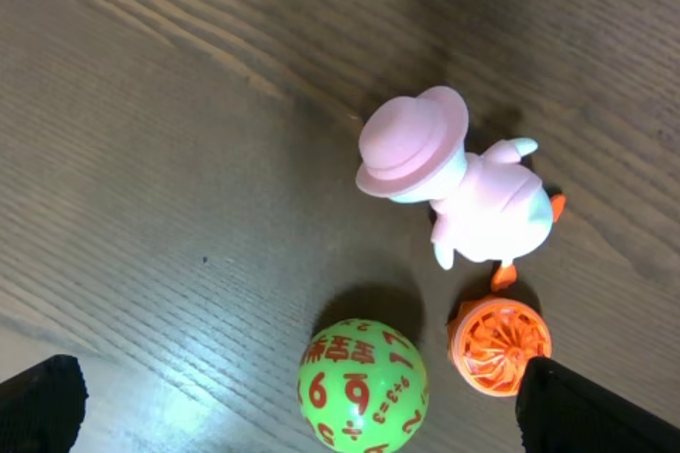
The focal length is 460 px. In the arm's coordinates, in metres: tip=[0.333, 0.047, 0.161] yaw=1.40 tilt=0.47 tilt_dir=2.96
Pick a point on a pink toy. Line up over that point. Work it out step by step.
Pink toy: at (497, 210)
Spot straight below the gripper: (287, 281)
Gap right in the image ≈ 0.102 m
Gap up in the image ≈ 0.041 m
Image right, in the arm's axes = (cos(yaw), sin(yaw)) = (cos(1.40), sin(1.40)) = (0.170, 0.985)
Image up, in the arm's axes = (-sin(yaw), cos(yaw)) = (-0.985, 0.170)
Move = gap right × image right + gap up × image up = 0.102 × (0.170, 0.985) + 0.041 × (-0.985, 0.170) = (-0.023, 0.107) m
New position = tip + move = (0.333, 0.047) + (-0.023, 0.107) = (0.310, 0.154) m
Length of the move = √((-0.023)² + 0.107²) = 0.109 m
Lined up before moving (within 0.02 m)? 0.109 ≥ 0.02, so no
